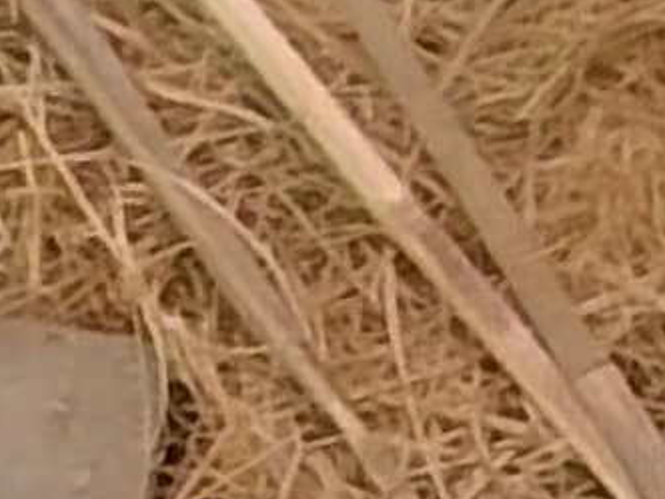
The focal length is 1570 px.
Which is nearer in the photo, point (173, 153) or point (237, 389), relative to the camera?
point (237, 389)

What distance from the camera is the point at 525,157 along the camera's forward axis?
845 millimetres

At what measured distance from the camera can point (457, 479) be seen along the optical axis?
2.563 ft

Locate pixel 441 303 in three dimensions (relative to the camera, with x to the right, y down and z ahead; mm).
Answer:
(55, 28, 808)

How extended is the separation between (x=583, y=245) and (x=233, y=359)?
0.604 feet

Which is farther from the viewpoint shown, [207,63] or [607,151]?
[207,63]

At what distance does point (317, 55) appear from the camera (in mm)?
926

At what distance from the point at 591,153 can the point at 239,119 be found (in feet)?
0.639

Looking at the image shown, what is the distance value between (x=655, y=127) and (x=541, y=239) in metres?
0.078

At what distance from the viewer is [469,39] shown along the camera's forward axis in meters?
0.923

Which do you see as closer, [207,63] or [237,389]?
[237,389]

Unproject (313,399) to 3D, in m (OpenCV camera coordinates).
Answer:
(-0.009, 0.073, 0.763)

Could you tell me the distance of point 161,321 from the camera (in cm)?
80.7

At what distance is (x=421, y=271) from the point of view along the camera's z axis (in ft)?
2.679

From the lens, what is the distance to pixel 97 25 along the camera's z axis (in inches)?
35.91

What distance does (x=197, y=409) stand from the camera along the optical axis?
78.0 centimetres

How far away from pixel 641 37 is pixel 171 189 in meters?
0.255

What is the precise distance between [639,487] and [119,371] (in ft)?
0.849

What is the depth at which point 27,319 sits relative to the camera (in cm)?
79.2

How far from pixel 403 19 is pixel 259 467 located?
313 mm

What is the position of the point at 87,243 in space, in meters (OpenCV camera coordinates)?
(-0.134, -0.004, 0.853)
